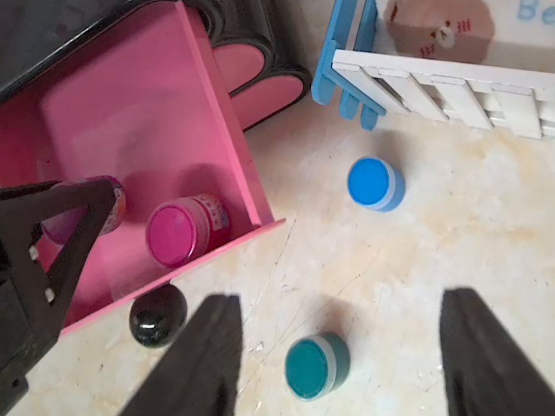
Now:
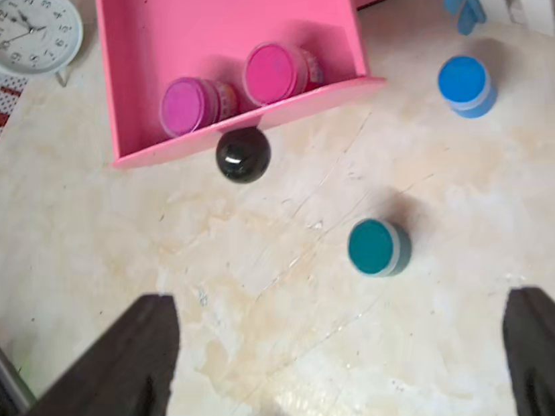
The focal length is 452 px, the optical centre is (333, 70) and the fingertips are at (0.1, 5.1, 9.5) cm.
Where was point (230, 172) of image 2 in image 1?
[146, 339]
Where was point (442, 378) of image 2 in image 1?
out of view
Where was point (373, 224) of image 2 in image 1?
[306, 344]
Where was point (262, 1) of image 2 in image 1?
[159, 157]
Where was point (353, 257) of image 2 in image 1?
[291, 383]
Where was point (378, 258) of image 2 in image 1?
[315, 379]
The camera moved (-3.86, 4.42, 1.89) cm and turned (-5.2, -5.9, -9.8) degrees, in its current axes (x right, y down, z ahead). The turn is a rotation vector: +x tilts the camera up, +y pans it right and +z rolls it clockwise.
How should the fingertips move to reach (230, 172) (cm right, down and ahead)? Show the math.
Same point in image 1: (146, 339)
Lens distortion: small, but non-square pixels can throw off triangulation
Depth ≈ 24.9 cm
Right of the camera ≈ -5.7 cm
Down from the camera ≈ 5.3 cm
From the fingertips = (right, down, depth) − fingertips = (-5.7, 5.3, 24.9) − (0.1, 5.1, 9.5) = (-5.8, 0.2, 15.4) cm
Would the fingertips close on that exact spot? no
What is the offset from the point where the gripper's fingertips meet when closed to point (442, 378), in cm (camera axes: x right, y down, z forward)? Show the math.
Same point in image 1: out of view, so can't triangulate
Depth ≈ 27.7 cm
Right of the camera ≈ 6.7 cm
Down from the camera ≈ 17.7 cm
From the fingertips = (right, down, depth) − fingertips = (6.7, 17.7, 27.7) − (0.1, 5.1, 9.5) = (6.6, 12.6, 18.2) cm
Would the fingertips close on that exact spot? no
